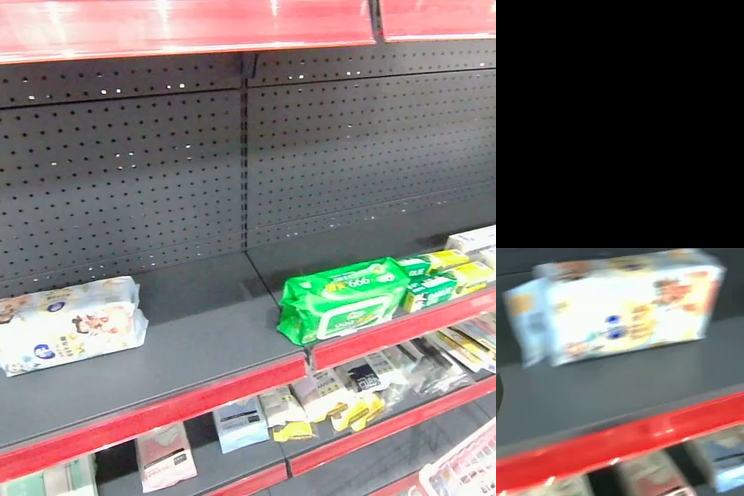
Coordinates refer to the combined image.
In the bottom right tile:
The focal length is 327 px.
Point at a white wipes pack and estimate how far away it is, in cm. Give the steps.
Location: (620, 305)
Opposite edges: (610, 258), (627, 352)
Span in the image = sqrt((627 - 610)**2 + (352 - 258)**2) = 96 px
Actual span ~ 11.5 cm
Depth = focal length * actual span / span in the image = 327 * 11.5 / 96 = 39.2 cm
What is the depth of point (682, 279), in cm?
37.9
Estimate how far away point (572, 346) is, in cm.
40.1
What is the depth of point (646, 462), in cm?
74.9
